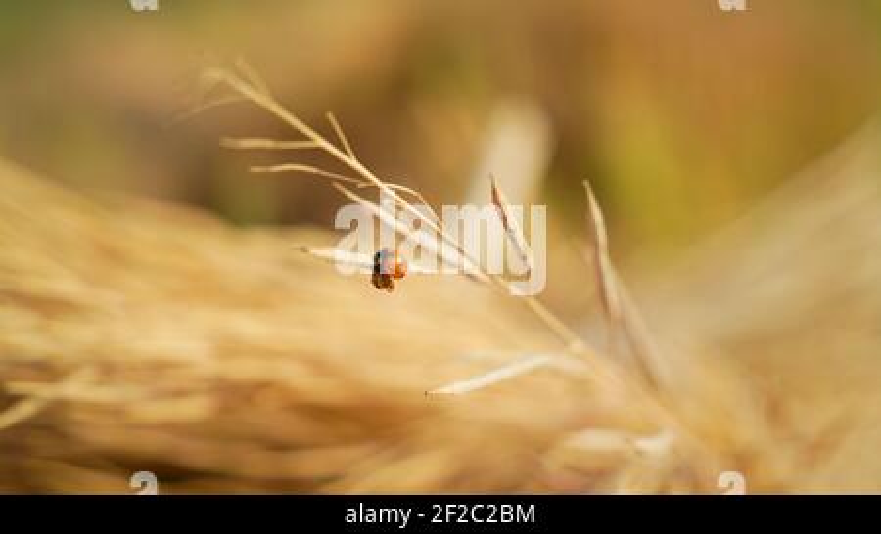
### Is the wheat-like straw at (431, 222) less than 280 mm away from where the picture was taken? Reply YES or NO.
YES

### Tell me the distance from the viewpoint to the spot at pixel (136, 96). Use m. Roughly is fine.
0.24 m

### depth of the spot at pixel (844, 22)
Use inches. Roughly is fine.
9 in

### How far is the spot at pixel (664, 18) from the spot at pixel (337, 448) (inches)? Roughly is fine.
3 in

